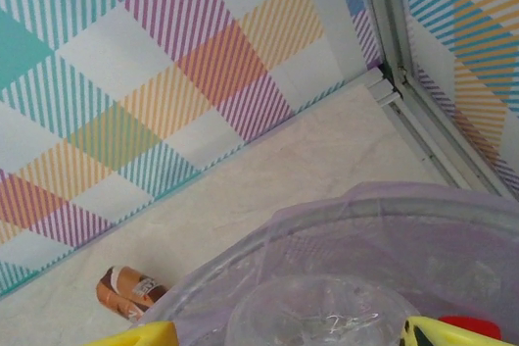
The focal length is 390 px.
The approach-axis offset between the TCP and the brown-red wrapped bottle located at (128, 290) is 312 millimetres.
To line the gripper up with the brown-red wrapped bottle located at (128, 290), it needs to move 196 millimetres left.
